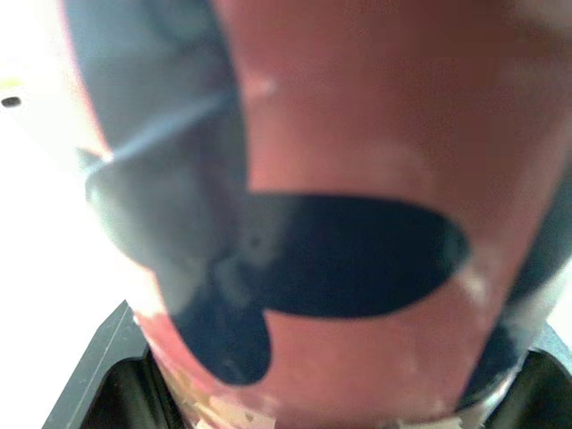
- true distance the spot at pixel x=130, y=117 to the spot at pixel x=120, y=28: 11 millimeters
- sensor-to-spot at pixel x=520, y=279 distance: 55 millimeters
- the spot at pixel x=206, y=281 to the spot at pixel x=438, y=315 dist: 37 millimeters
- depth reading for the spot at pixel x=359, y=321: 54 millimeters
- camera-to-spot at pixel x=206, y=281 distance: 55 millimeters
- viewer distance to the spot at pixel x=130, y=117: 49 millimeters
